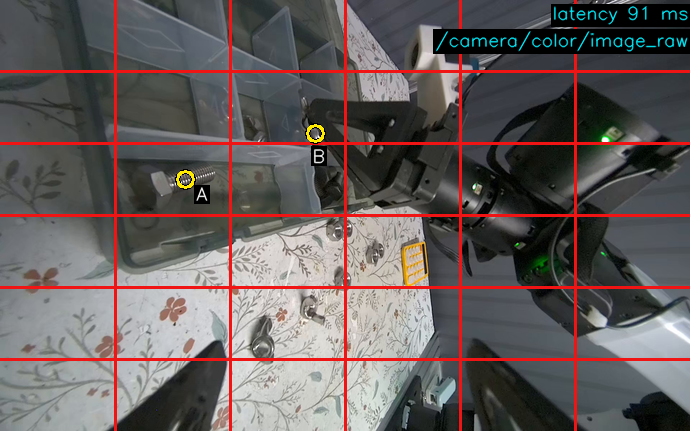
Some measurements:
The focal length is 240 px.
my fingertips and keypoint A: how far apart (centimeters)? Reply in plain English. From the end effector fingertips to keypoint A it is 15.8 centimetres.
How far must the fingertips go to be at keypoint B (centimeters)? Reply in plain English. The distance from the fingertips to keypoint B is 15.4 centimetres.
